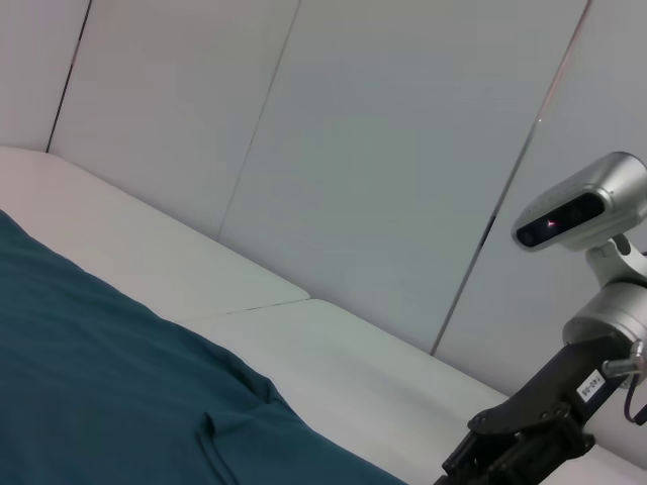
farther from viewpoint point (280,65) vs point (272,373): point (280,65)
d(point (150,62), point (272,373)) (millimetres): 669
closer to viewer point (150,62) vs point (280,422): point (280,422)
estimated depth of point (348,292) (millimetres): 897
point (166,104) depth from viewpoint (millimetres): 1029
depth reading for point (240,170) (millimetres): 974
